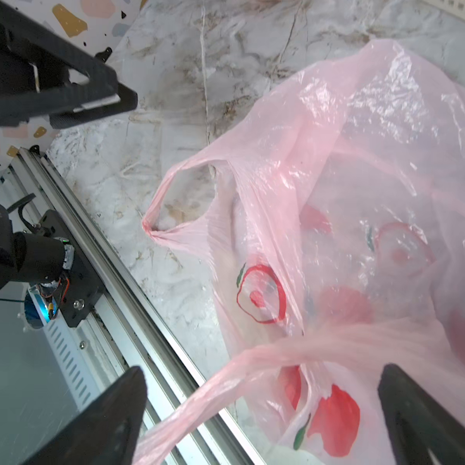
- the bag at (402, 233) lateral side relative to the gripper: right
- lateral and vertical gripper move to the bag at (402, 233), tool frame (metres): 0.125 to the right and 0.020 down
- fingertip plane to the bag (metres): 0.150
